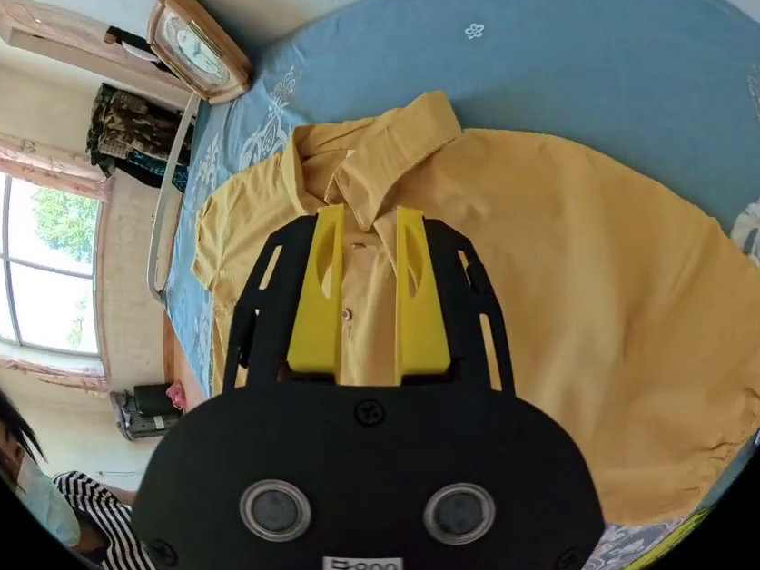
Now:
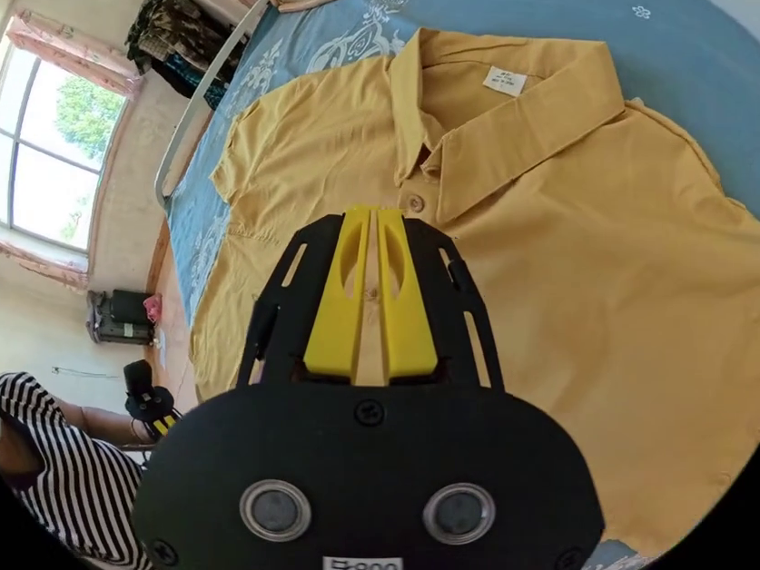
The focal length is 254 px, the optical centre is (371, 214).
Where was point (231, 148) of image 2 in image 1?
[201, 242]
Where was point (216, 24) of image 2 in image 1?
[165, 113]
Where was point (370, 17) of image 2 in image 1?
[272, 110]
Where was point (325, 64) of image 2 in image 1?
[249, 161]
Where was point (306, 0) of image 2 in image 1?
[228, 91]
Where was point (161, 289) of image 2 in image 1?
[179, 376]
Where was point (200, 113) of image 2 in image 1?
[172, 200]
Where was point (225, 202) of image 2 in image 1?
[207, 290]
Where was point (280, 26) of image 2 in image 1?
[214, 119]
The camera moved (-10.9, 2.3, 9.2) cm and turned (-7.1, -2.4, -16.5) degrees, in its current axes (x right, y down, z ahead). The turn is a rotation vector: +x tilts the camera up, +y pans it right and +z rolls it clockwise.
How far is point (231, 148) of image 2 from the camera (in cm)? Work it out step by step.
Match in image 1: (201, 242)
Lens distortion: too large to triangulate
Estimated depth: about 55.0 cm
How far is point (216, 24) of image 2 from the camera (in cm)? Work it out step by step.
Match in image 1: (165, 113)
Lens distortion: too large to triangulate
Estimated depth: about 142.3 cm
